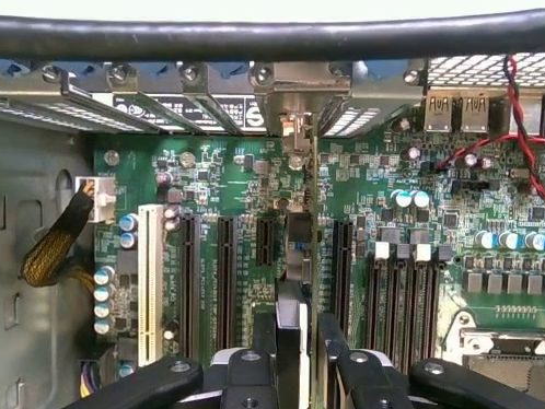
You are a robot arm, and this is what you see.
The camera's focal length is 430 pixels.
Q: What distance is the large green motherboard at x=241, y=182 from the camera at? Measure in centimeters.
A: 23.3 cm
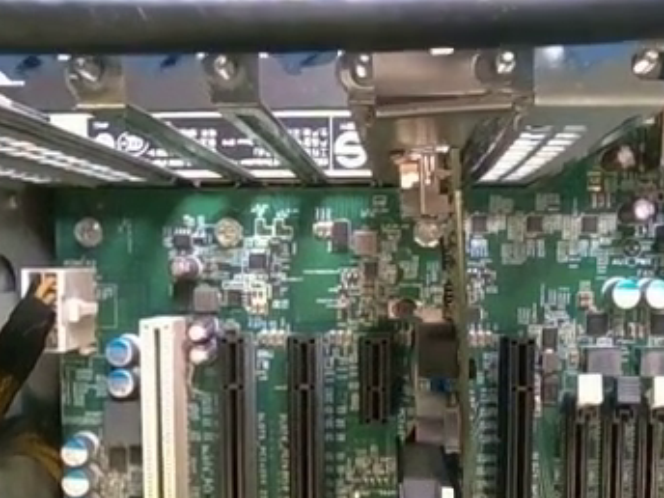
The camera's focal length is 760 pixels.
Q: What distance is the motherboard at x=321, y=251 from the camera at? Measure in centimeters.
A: 22.5 cm
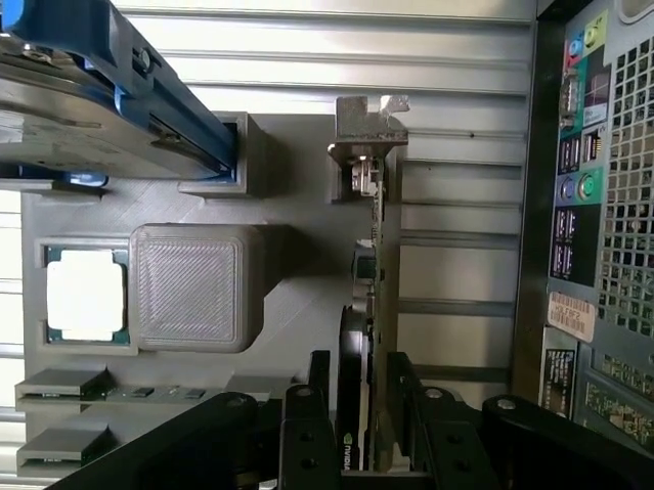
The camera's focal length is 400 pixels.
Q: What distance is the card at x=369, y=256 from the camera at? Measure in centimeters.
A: 15.6 cm
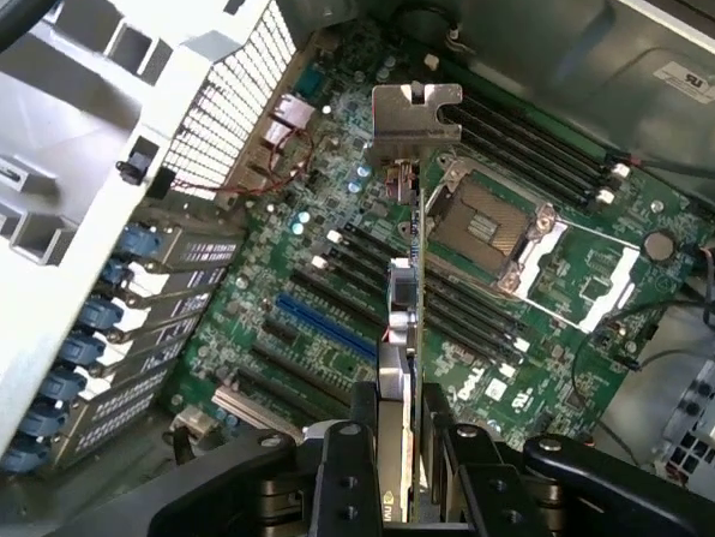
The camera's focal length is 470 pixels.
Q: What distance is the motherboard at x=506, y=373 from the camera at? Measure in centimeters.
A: 31.6 cm
